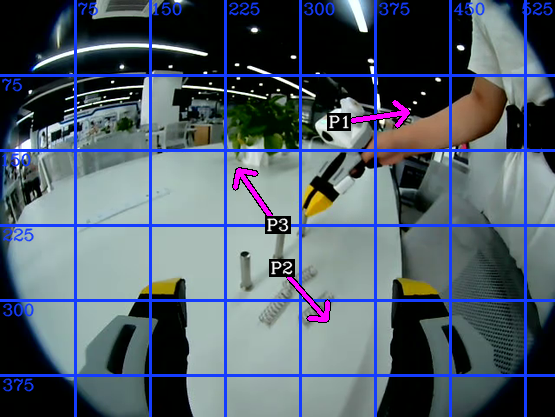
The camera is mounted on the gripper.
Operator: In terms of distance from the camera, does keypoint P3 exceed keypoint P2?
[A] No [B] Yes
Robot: [B] Yes
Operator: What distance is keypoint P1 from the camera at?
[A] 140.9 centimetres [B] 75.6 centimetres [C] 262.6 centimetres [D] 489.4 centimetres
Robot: [D] 489.4 centimetres
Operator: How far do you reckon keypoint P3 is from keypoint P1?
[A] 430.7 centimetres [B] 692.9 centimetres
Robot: [B] 692.9 centimetres
